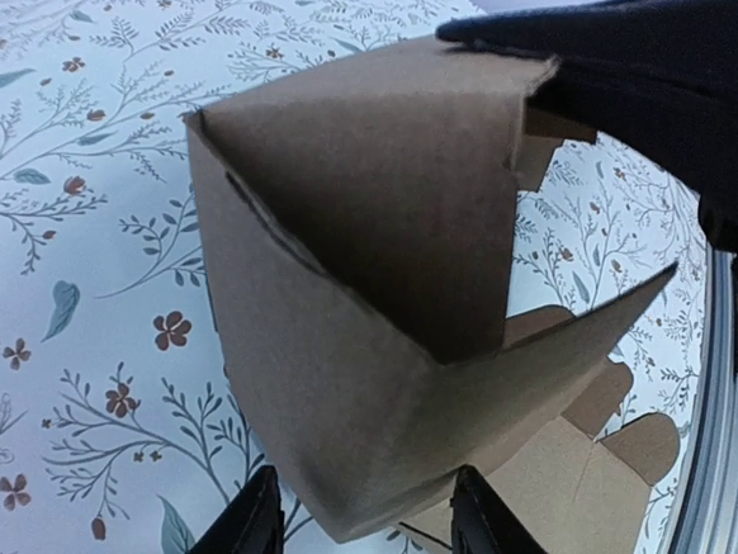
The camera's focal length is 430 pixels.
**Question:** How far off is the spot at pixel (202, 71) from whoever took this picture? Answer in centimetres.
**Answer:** 24.5 centimetres

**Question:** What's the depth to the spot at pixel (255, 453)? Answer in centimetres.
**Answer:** 15.1 centimetres

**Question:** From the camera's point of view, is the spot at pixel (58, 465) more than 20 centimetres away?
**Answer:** no

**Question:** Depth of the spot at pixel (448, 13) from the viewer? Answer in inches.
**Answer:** 17.2 inches

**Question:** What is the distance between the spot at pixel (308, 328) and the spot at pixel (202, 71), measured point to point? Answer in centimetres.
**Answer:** 25.1 centimetres

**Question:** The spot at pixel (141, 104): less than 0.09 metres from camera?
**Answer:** no

